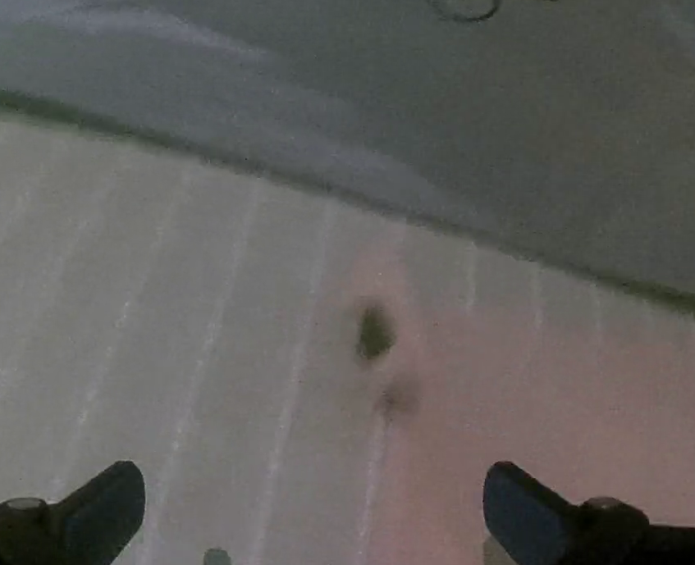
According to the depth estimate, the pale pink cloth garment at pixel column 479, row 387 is 0.259m from the camera.
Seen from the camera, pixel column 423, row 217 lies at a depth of 0.314m.
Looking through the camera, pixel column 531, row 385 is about 0.267m away.
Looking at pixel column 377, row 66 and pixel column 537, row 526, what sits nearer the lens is pixel column 537, row 526.
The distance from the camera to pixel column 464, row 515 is 0.221m.
